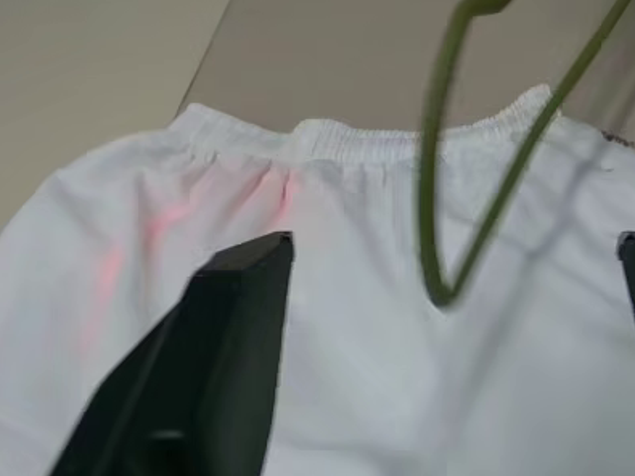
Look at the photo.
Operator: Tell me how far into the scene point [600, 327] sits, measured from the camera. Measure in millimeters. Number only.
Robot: 215
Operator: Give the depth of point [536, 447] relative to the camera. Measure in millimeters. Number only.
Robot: 199
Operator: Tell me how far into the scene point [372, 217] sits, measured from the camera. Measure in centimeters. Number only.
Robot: 29
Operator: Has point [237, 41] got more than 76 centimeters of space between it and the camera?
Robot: Nope.
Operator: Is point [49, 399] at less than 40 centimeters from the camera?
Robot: Yep.
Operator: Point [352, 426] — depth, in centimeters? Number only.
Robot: 24
